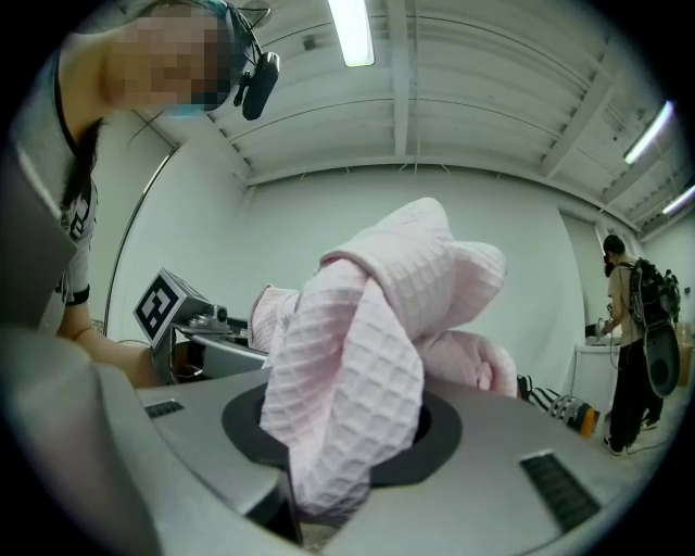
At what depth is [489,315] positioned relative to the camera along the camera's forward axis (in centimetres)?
101.6

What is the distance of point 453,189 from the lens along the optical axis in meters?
1.30

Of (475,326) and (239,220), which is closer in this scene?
(475,326)

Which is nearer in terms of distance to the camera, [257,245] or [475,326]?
[475,326]

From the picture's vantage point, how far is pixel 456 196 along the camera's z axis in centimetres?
128.2

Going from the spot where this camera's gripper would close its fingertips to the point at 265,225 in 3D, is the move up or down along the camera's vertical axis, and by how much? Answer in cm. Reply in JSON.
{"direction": "up", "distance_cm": 59.9}

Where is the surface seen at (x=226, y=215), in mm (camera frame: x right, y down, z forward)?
(-1314, -673, 1467)

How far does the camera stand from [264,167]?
5.169 ft

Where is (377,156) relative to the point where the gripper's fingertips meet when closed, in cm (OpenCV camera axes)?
(27.5, -118.1, 120.8)

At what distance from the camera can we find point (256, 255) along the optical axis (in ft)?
4.87

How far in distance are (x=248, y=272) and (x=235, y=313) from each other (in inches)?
16.53

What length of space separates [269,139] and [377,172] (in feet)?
3.73

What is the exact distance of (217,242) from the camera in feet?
4.61

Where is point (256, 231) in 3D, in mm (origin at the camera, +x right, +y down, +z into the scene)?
(-958, -483, 1553)

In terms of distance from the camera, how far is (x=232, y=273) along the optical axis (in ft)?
4.89

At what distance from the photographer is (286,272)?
1.39 meters

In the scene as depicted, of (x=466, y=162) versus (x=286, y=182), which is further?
(x=286, y=182)

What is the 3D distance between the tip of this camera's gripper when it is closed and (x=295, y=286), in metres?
1.32

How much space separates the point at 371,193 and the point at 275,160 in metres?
1.15

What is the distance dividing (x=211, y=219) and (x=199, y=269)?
0.50 metres

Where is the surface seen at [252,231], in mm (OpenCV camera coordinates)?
(-1018, -490, 1564)

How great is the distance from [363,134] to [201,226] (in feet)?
5.68

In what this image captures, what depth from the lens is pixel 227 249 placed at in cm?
155.7

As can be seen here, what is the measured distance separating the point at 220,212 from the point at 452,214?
225.1 cm

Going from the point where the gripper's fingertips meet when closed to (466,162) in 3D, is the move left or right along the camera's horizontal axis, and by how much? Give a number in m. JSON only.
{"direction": "right", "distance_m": 1.130}
